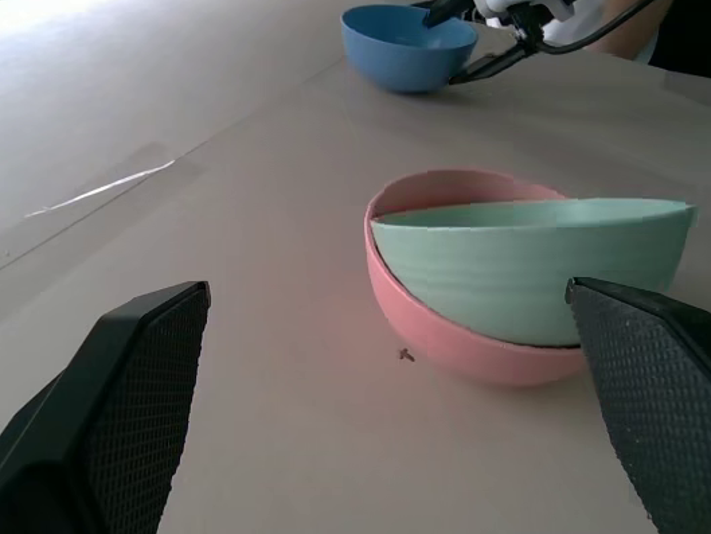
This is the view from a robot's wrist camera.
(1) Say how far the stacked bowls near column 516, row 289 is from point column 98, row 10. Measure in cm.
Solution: 64.0cm
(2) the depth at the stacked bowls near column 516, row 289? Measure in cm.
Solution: 20.0cm
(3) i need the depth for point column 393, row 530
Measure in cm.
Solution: 20.1cm
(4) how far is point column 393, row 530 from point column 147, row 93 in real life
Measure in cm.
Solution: 41.3cm
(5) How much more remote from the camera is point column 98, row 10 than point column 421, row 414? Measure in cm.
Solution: 37.5cm
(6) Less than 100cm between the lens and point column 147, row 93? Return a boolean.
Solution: True
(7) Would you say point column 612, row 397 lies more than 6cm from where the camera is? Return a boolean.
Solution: True
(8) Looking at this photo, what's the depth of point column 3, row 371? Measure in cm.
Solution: 23.4cm
